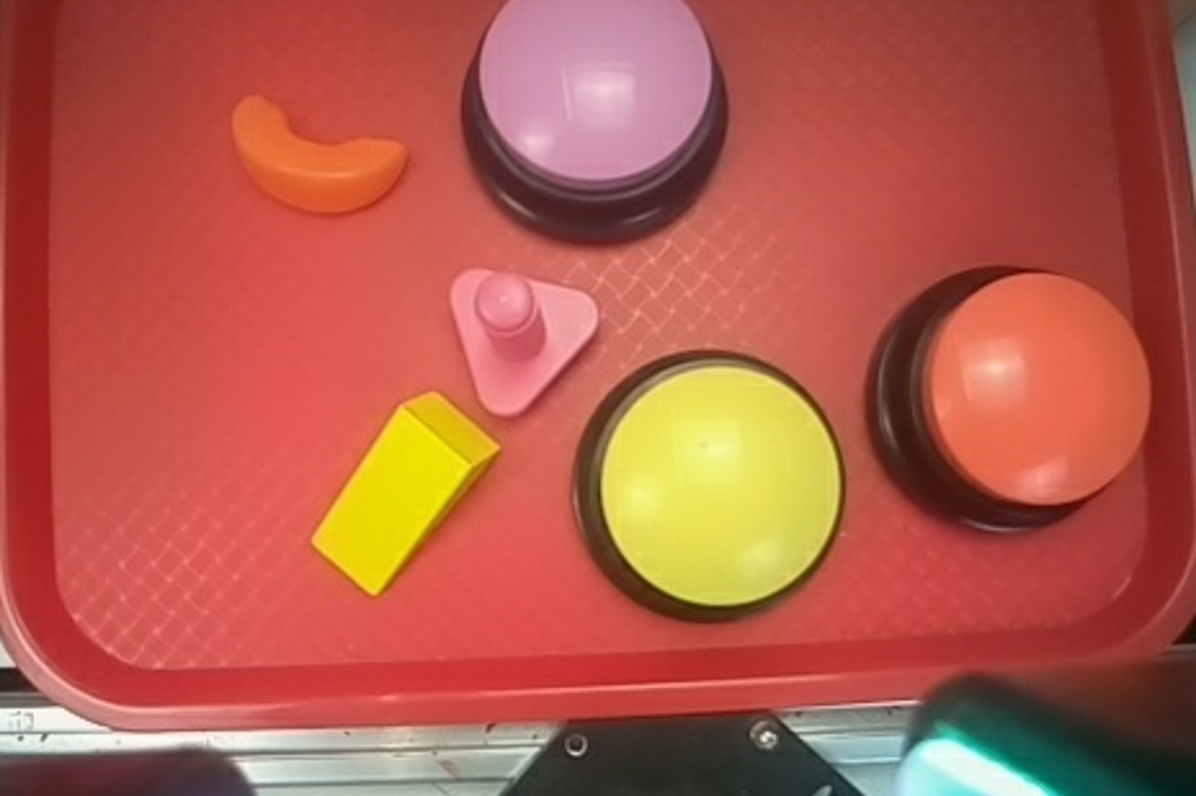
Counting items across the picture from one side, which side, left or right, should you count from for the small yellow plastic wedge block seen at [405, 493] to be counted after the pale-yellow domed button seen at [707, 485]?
right
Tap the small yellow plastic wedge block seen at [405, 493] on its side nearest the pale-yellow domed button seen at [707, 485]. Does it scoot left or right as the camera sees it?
left
